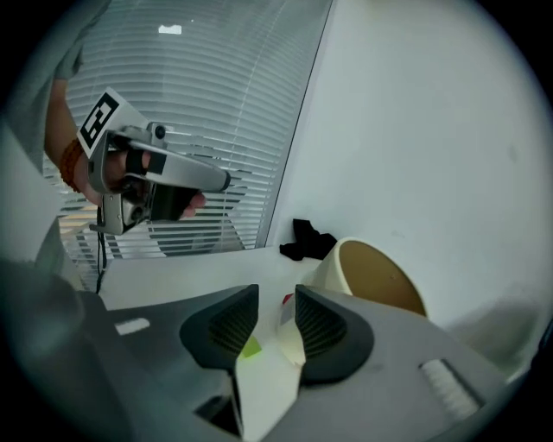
How far off is pixel [263, 246] from whoever took this picture? I need it in cm. Tell me briefly.
=> Depth: 49 centimetres.
Could you estimate how much farther pixel [186, 120] is from the camera than pixel [204, 311]? I need it in cm. Tell me briefly.
=> Looks like 17 centimetres.
What is the true 3D distance from pixel [209, 157] to pixel [174, 215]? I need it in cm. Tell me briefly.
=> approx 22 centimetres
I want to know how far pixel [169, 280] is from the camera. I need it in cm. Answer in a sentence.
=> The camera is 24 centimetres from pixel [169, 280].
I want to know how far pixel [371, 143] is from the camera. I need it in cm. Tell me briefly.
=> Roughly 43 centimetres.
Along the viewing direction, how far away is pixel [174, 215]? I need it in cm. Answer in a sentence.
=> The depth is 14 centimetres.
